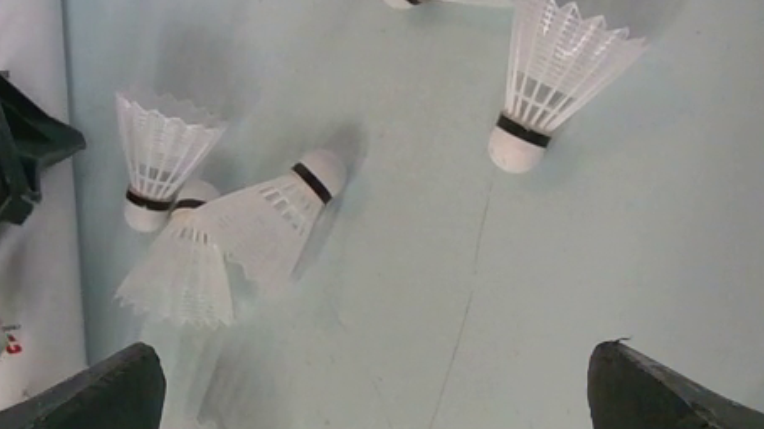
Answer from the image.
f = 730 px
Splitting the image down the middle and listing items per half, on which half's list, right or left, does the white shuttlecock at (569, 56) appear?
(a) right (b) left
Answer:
a
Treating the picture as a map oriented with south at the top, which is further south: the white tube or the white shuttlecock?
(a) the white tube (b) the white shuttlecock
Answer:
b
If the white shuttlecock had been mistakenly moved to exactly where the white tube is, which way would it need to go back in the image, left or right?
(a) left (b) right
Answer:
b
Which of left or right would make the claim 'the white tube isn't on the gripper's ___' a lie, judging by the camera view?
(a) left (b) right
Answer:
a
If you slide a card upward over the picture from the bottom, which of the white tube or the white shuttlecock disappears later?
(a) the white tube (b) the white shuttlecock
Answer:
b
